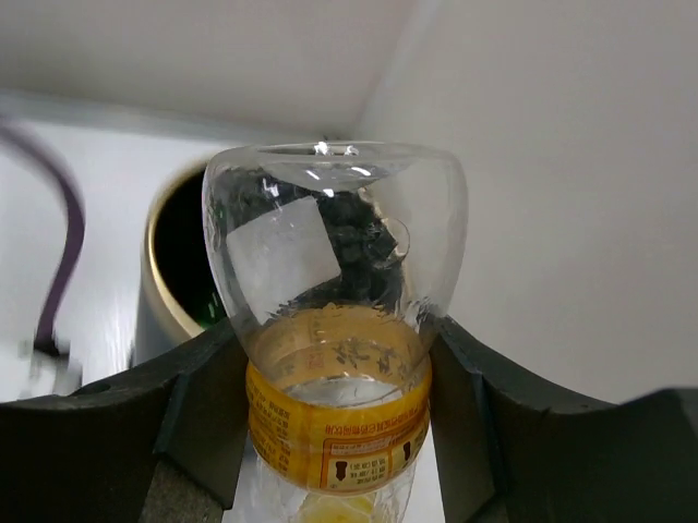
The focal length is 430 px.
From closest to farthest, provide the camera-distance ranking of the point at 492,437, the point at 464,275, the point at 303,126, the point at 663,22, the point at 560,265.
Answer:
the point at 492,437
the point at 663,22
the point at 560,265
the point at 464,275
the point at 303,126

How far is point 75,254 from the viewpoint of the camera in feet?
1.766

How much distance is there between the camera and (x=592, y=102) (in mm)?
459

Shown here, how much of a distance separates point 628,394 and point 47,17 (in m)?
0.850

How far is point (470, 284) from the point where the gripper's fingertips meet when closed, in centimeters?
51.2

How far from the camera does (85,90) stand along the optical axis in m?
0.673

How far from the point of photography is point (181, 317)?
292mm

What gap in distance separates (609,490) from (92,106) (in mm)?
841

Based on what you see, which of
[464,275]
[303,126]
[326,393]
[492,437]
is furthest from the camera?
[303,126]

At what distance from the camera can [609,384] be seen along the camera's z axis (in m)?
0.444

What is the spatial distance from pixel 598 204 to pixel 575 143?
0.252 feet

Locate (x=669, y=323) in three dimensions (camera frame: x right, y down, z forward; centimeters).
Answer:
(28.8, 6.0, 39.3)

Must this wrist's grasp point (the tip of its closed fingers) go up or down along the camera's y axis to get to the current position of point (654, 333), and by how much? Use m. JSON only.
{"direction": "down", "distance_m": 0.053}

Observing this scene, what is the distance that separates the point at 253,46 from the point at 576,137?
19.92 inches

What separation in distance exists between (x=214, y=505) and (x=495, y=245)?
542mm

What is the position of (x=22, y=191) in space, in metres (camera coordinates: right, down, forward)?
(-0.442, -0.088, 0.556)

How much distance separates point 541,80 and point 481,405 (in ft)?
1.789

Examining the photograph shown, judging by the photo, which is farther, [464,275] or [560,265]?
[464,275]

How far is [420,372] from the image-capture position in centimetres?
11.2

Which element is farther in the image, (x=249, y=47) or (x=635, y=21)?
(x=249, y=47)

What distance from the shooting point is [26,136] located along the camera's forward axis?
1.985 ft

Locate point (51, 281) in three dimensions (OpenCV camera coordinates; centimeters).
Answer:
(-36.8, 2.8, 50.8)

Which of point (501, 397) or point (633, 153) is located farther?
point (633, 153)

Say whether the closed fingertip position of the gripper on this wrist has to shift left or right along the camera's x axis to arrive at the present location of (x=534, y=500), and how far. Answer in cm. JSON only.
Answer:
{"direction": "right", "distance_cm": 3.0}

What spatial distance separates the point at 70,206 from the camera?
57.1cm

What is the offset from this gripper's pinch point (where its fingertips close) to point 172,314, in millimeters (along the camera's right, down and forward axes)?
(-119, 19, 138)

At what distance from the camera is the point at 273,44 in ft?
2.263
